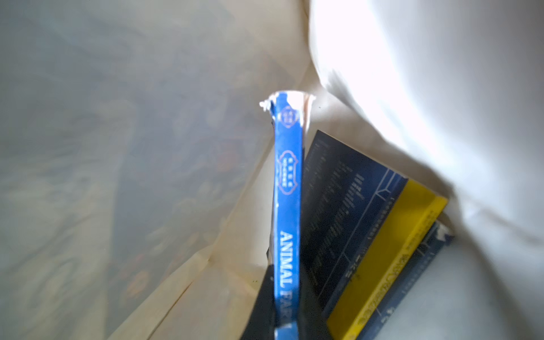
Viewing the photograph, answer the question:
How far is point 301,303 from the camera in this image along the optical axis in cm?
6.8

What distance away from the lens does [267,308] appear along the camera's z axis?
0.069 m

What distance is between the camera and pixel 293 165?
0.188 feet

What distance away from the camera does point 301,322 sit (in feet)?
0.201

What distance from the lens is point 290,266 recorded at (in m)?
0.063

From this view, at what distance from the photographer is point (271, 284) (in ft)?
0.265

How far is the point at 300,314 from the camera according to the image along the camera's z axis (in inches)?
2.47
